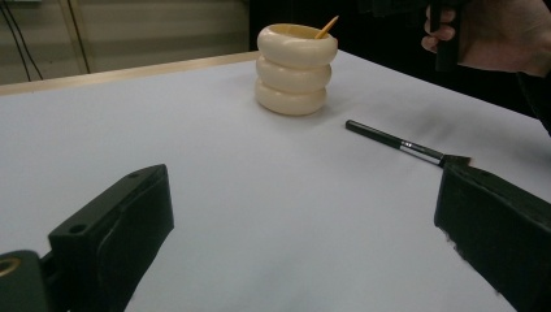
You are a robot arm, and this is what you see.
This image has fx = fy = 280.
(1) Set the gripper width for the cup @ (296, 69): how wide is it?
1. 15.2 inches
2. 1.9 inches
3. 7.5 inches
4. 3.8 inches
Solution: 4.
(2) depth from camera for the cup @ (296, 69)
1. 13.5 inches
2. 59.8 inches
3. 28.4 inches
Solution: 1.
